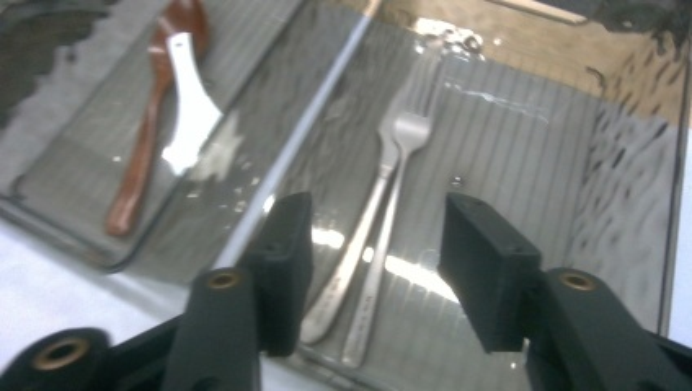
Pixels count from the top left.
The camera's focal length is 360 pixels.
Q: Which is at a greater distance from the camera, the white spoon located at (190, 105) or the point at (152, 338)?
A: That would be the white spoon located at (190, 105).
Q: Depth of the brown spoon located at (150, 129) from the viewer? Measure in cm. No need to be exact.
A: Roughly 23 centimetres from the viewpoint.
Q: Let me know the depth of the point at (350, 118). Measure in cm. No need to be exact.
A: Depth: 25 centimetres.
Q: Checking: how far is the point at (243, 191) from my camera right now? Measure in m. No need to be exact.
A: It's roughly 0.21 metres from the lens.
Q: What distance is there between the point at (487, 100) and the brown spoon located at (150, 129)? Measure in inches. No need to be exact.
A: Around 9 inches, point to point.
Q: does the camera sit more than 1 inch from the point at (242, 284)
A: yes
